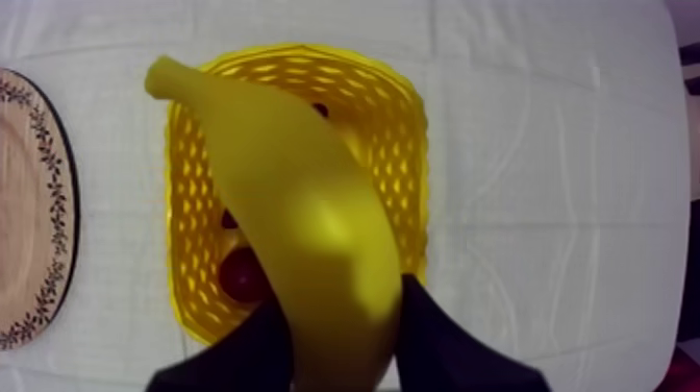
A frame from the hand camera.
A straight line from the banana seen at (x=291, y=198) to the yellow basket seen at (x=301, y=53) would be 201 millimetres long.
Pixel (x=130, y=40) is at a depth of 325 millimetres.
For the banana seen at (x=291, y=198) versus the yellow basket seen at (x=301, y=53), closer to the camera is the banana.
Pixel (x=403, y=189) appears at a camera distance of 312 millimetres.
